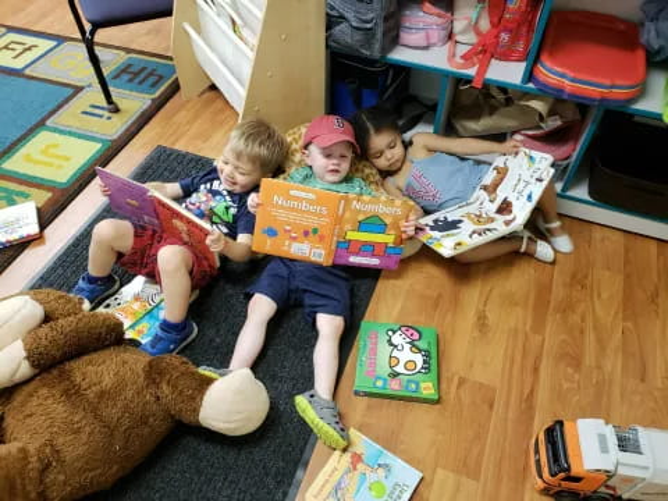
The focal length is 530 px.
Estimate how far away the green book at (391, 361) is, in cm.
127.9
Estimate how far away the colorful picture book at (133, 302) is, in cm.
137.4
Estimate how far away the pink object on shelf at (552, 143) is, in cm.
158.5
